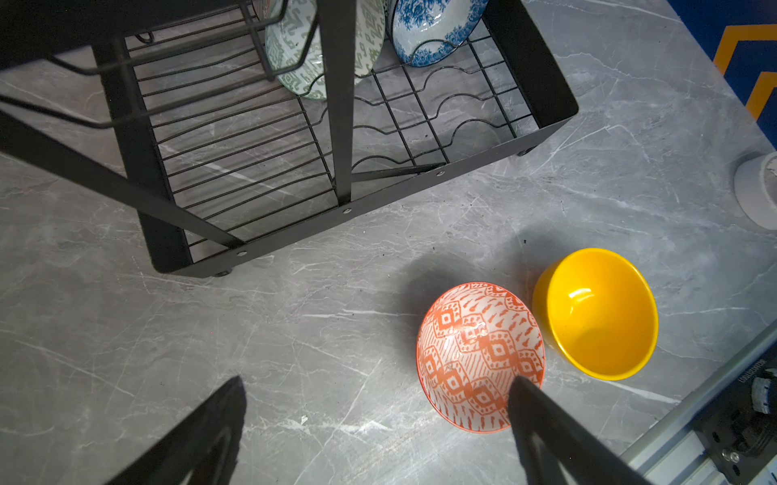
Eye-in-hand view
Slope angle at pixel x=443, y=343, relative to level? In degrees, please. 15 deg
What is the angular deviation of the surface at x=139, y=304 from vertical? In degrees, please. 90 deg
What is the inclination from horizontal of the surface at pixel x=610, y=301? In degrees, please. 57 deg
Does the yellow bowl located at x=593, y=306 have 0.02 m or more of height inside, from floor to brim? yes
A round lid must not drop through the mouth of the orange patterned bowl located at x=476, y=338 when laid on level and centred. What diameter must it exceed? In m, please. 0.11 m
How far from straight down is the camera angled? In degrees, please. 13 deg
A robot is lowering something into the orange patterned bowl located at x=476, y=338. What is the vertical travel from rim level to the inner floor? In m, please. 0.05 m
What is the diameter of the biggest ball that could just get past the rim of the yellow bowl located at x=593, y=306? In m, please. 0.10 m
